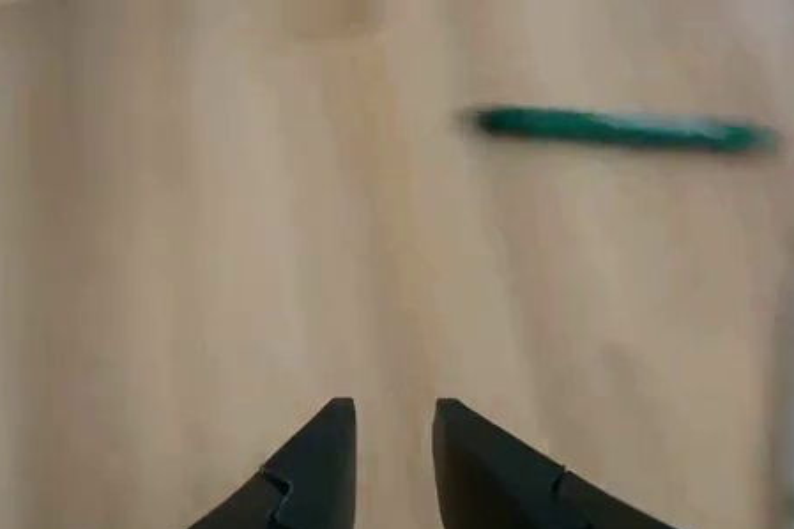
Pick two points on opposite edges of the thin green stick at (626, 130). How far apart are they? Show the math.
True size ≈ 9.2 cm
Edge pixels: (472, 121), (779, 139)
Size in pixels = √((779 − 472)² + (139 − 121)²) = 308 px
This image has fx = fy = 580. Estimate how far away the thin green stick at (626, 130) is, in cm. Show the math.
Depth = focal length × true size ÷ size in pixels = 580 × 9.2 ÷ 308 = 17.3 cm
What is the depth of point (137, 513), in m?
0.15
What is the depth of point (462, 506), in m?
0.09
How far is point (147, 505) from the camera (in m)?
0.15
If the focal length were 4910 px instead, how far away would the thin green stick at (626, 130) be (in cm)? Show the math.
Depth = focal length × true size ÷ size in pixels = 4910 × 9.2 ÷ 308 = 146.7 cm
